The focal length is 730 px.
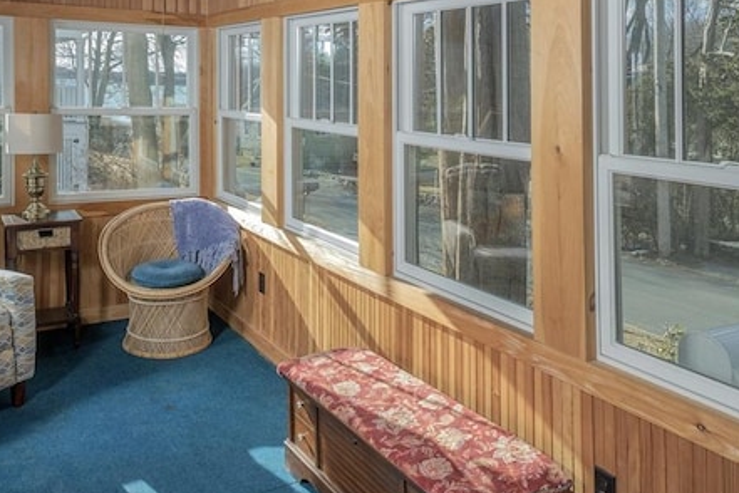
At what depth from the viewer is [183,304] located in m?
4.43

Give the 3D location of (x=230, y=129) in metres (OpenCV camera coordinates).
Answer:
(-0.99, -0.83, 5.13)

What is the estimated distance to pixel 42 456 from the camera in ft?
10.3

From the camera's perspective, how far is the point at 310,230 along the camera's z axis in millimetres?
4135

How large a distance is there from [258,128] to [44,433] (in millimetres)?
2277

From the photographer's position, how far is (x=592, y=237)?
7.40 ft

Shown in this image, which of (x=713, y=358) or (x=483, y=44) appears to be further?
(x=483, y=44)

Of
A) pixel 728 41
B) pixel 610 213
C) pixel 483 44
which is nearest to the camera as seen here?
pixel 728 41

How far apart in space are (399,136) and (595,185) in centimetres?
118

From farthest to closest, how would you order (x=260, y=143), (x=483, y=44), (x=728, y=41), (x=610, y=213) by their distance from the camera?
1. (x=260, y=143)
2. (x=483, y=44)
3. (x=610, y=213)
4. (x=728, y=41)

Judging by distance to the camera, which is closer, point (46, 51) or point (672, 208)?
point (672, 208)

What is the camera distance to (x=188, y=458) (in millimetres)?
3150

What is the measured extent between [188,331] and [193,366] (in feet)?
0.96

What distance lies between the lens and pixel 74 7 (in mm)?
4664

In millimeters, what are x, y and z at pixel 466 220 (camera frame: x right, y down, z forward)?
(389, -106, 2960)

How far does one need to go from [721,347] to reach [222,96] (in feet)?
13.0

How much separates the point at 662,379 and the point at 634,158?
0.63 meters

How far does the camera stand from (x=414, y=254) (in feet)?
10.8

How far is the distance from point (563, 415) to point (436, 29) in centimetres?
160

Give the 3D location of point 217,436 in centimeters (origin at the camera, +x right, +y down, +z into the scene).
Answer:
(-71, 88, 337)

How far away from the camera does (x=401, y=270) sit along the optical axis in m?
3.30

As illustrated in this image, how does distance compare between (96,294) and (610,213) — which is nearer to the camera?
(610,213)

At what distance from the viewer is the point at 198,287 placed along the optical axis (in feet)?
14.3
